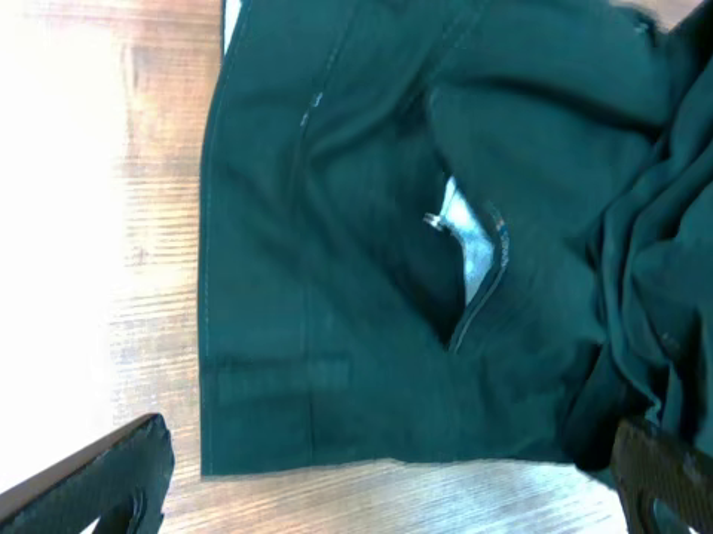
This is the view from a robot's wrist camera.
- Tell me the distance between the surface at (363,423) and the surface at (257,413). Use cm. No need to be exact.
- ~4 cm
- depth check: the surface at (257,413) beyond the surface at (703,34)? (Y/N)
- N
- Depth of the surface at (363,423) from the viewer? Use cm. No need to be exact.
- ~18 cm
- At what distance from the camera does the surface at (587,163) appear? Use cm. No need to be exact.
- ~23 cm
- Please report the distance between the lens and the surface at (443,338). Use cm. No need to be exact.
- ~20 cm
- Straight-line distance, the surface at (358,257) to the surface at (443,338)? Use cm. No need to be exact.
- ~5 cm
